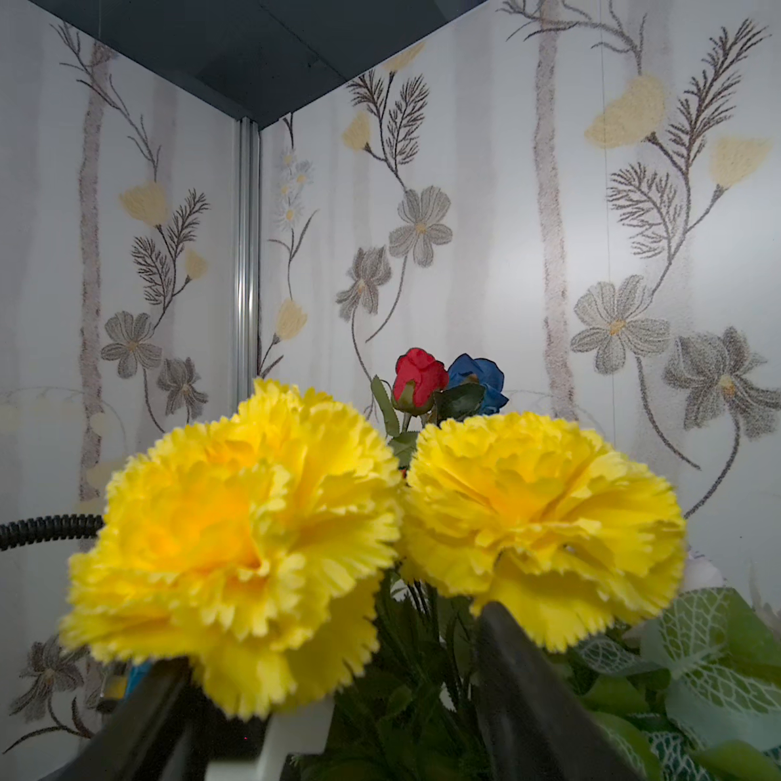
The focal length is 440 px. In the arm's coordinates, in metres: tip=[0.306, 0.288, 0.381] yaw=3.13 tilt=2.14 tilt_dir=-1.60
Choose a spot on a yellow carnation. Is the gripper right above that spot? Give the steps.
Yellow carnation: at (268, 600)
Spot straight below the gripper: (343, 636)
Gap right in the picture ≈ -0.013 m
Gap up in the picture ≈ -0.023 m (as if seen from straight overhead; perspective puts the point's pixel above the landing spot)
Picture right, in the arm's axes = (cos(yaw), sin(yaw)) = (cos(3.13), sin(3.13)) = (-1.000, 0.012)
Picture up, in the arm's axes = (-sin(yaw), cos(yaw)) = (-0.012, -1.000)
Move = gap right · picture right + gap up · picture up = -0.013 · (-1.000, 0.012) + (-0.023) · (-0.012, -1.000) = (0.013, 0.023) m
Target = tip + move = (0.306, 0.288) + (0.013, 0.023) = (0.319, 0.311) m
Length of the move = √(0.013² + 0.023²) = 0.026 m
Lined up (within 0.02 m)? 0.026 ≥ 0.02, so no
